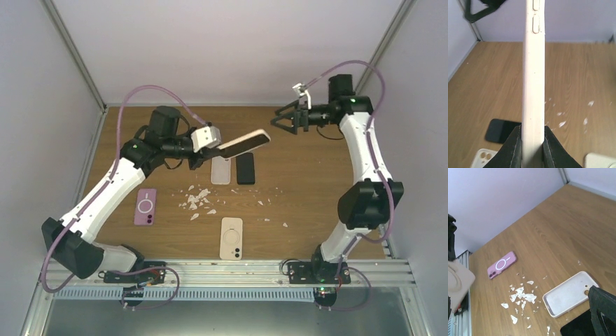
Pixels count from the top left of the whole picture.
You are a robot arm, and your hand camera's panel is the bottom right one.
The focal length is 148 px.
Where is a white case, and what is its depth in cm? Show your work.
Position in the image: (571, 294)
Edge pixels: (546, 308), (593, 279)
Apparent size = sqrt((593 - 546)**2 + (308 - 279)**2) = 55 px
Actual size ~ 15.4 cm
Depth = focal length * actual size / apparent size = 148 * 15.4 / 55 = 41.4 cm
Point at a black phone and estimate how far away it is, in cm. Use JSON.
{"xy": [580, 326], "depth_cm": 35.0}
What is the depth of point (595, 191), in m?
0.64
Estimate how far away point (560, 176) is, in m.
0.83
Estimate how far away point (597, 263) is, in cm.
43.2
